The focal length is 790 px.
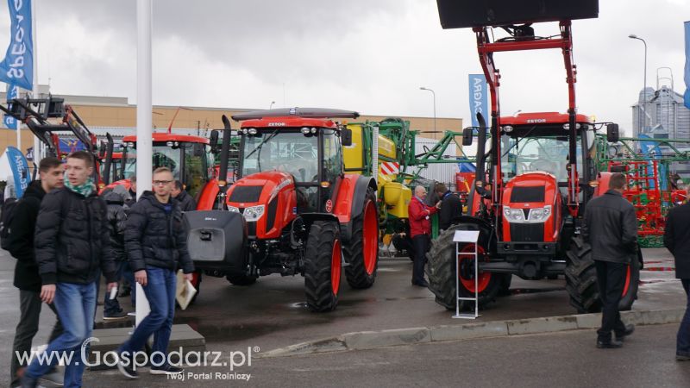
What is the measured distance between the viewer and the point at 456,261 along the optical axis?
10172mm

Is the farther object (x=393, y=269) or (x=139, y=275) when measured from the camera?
(x=393, y=269)

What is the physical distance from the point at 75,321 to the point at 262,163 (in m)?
6.38

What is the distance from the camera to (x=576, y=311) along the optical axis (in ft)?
34.2

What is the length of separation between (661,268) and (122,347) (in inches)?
484

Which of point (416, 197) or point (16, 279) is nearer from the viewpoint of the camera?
point (16, 279)

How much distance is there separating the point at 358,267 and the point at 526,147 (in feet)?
10.9

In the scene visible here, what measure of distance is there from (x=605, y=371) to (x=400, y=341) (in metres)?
2.25

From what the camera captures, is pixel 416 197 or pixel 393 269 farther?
pixel 393 269

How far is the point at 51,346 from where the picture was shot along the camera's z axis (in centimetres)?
575

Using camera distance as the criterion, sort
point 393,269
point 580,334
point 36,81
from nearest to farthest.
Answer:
point 580,334 → point 393,269 → point 36,81

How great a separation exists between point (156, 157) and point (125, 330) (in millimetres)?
7342

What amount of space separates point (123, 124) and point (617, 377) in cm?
5984

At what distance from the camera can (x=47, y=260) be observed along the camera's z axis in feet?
18.4

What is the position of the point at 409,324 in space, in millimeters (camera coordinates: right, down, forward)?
(785, 1597, 9688)

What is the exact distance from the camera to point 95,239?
598 cm

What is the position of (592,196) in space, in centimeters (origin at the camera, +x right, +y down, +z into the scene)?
(351, 3, 1126)

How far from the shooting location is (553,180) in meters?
10.8

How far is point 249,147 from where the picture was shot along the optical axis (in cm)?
1206

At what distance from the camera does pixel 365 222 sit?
1394cm

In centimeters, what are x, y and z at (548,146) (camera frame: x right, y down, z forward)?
(296, -70, 1155)

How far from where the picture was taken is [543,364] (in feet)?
24.6

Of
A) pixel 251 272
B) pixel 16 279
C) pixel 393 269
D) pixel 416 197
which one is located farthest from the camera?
pixel 393 269
